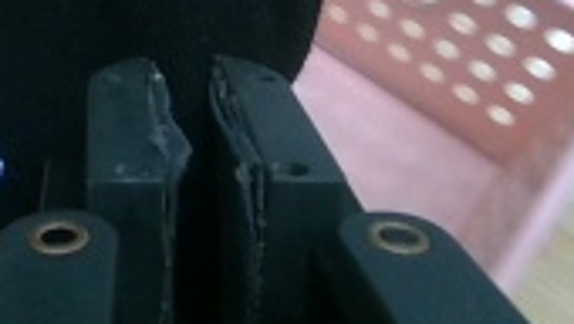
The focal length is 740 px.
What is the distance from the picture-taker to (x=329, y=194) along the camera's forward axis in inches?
3.15

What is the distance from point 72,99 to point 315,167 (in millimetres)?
50

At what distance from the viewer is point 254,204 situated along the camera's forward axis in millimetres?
81

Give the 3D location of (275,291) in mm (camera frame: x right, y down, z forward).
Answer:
(-2, 14, 82)

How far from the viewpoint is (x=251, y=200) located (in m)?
0.081

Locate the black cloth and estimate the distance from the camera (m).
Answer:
(146, 5), 0.110 m

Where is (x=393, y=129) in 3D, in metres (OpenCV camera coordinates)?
(0.042, -0.014, 0.322)

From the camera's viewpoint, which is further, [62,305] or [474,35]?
[474,35]

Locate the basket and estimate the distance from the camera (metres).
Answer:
(484,35), 0.286 metres

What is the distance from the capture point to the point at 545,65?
28.1 cm

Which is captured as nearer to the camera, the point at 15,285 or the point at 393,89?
the point at 15,285

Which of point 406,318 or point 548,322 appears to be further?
point 548,322

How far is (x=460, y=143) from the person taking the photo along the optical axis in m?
0.324

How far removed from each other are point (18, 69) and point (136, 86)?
0.089ft

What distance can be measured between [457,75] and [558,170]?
85 mm

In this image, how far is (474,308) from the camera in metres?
0.067

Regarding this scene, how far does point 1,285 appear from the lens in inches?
2.42

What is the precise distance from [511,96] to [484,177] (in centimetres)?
3.7

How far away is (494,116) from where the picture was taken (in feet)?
1.017
